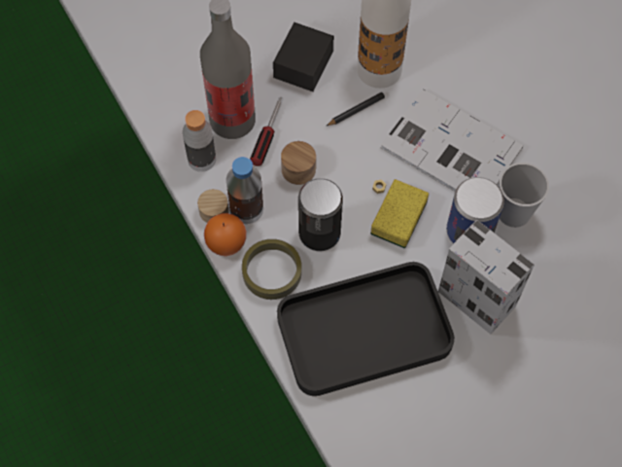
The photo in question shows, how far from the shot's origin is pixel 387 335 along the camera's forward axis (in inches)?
66.12

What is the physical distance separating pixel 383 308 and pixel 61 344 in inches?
41.07

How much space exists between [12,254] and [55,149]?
28.7 centimetres

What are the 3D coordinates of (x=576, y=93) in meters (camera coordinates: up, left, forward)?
(0.231, -0.440, 1.869)

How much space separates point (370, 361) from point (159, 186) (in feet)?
3.743

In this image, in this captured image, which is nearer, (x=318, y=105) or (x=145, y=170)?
(x=318, y=105)

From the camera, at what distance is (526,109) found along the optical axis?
185.5 cm

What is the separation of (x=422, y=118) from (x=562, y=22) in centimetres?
31.8

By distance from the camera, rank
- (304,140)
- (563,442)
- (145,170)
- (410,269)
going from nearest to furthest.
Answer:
(563,442)
(410,269)
(304,140)
(145,170)

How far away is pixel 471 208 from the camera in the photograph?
5.419ft

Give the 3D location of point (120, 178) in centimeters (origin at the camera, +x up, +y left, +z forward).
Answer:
(13.0, 45.1, 267.7)

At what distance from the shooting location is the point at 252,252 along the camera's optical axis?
5.632ft

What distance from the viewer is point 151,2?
6.388 ft

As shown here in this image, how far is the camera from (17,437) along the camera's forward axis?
2.404m

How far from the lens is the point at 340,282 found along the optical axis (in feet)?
5.543

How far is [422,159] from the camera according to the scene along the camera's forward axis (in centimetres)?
180.2
